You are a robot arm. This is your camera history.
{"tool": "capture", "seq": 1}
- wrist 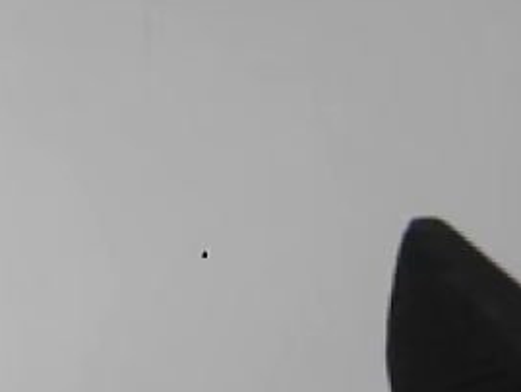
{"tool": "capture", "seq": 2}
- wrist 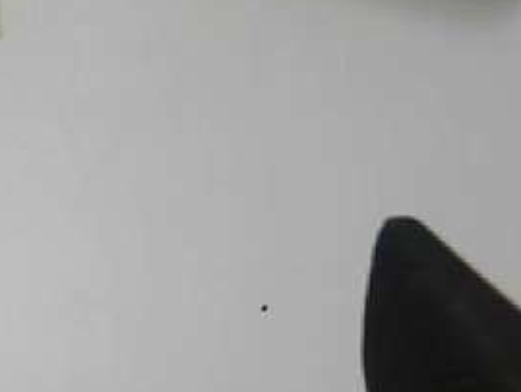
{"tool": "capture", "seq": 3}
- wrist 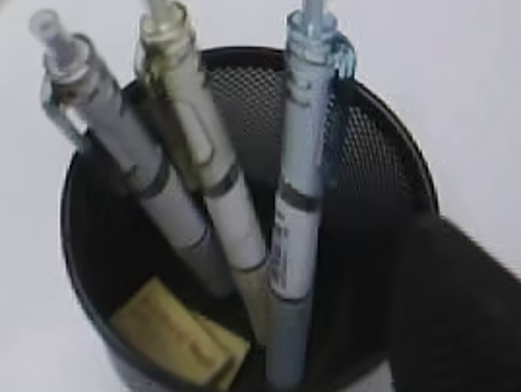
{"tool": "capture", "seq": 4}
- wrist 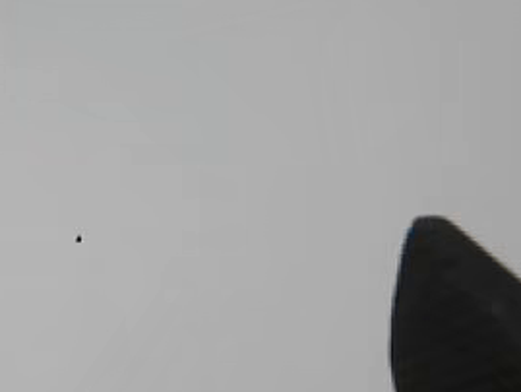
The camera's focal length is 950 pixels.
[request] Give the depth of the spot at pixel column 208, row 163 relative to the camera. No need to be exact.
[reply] 394 mm
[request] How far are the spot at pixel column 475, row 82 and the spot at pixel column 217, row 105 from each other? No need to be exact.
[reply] 122 mm
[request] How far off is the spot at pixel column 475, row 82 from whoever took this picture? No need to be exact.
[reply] 443 mm
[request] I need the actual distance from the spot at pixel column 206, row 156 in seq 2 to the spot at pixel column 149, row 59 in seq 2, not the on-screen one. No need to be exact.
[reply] 60 mm
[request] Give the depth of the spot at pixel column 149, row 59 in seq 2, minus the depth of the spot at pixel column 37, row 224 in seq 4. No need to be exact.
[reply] 75 mm
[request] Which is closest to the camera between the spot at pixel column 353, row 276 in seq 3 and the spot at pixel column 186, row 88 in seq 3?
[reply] the spot at pixel column 186, row 88 in seq 3
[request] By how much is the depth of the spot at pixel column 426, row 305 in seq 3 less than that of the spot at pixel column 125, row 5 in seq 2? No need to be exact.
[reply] 346 mm
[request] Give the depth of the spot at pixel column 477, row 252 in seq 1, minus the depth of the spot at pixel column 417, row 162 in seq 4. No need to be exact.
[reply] -300 mm
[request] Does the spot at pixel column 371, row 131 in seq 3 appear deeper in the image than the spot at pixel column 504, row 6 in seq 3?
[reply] no
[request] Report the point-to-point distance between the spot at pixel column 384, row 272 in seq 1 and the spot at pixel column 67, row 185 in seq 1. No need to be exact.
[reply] 133 mm
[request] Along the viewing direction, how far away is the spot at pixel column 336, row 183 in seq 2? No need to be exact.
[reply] 417 mm
